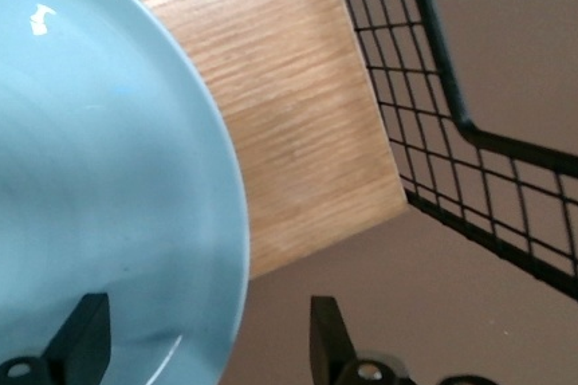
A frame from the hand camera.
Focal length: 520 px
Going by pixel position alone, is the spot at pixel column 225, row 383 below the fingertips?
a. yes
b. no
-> a. yes
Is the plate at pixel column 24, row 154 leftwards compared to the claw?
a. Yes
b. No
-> a. Yes
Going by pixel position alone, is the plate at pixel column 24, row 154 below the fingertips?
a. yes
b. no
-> b. no
